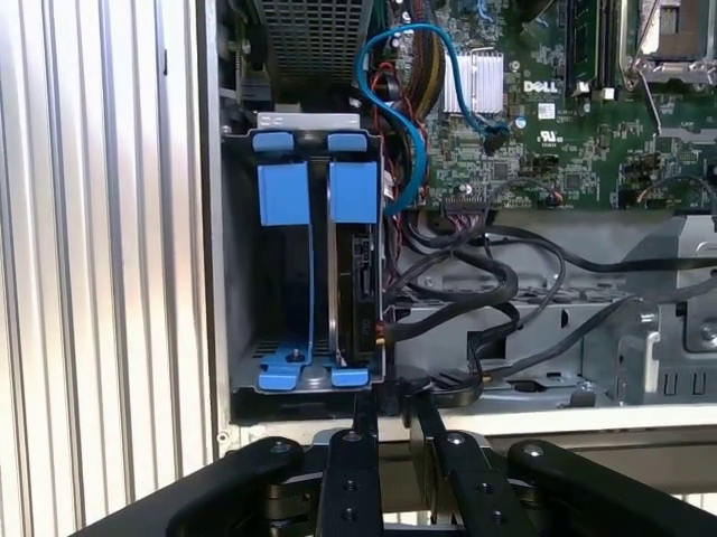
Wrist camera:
From where the picture was taken, the disk at (361, 293) is about 20.1 cm away.
Looking at the spot at (669, 473) and the spot at (122, 450), the one further back is the spot at (122, 450).
Looking at the spot at (289, 60) and the spot at (43, 518), the one further back is the spot at (43, 518).
Along the camera's viewing axis, the spot at (229, 347) is 18.7 cm out.
The spot at (490, 392) sits 24.7 cm from the camera.
